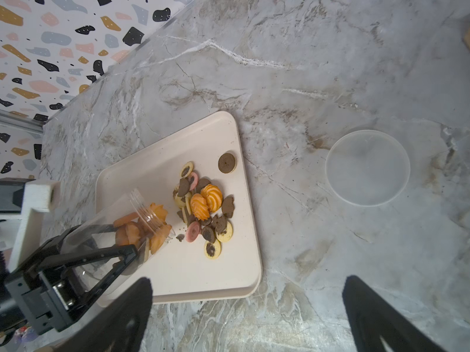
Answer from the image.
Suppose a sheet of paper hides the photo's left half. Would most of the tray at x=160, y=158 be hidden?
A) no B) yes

B)

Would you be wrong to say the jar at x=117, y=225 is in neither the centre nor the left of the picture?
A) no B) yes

B)

